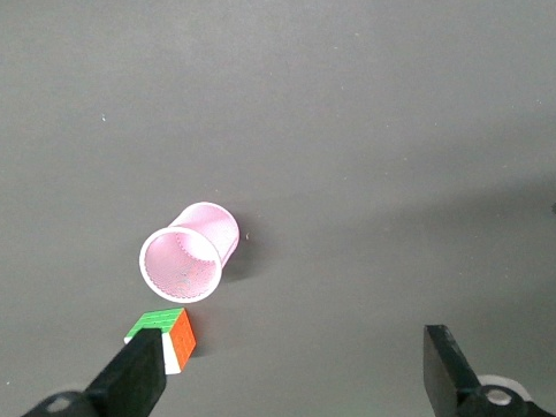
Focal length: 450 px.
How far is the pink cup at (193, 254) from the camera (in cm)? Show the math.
Real size ~ 12.8 cm
Edge pixels: (151, 287), (235, 222)
Size in the image = sqrt((235 - 151)**2 + (287 - 222)**2) = 106 px
Depth = focal length * real size / size in the image = 450 * 12.8 / 106 = 54.3 cm
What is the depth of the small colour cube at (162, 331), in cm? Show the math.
Real size ~ 8.3 cm
Edge pixels: (142, 316), (191, 353)
Size in the image = sqrt((191 - 142)**2 + (353 - 316)**2) = 61 px
Depth = focal length * real size / size in the image = 450 * 8.3 / 61 = 61.2 cm
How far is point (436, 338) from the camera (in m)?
0.14
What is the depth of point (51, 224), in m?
0.58
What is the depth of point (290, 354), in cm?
61.5
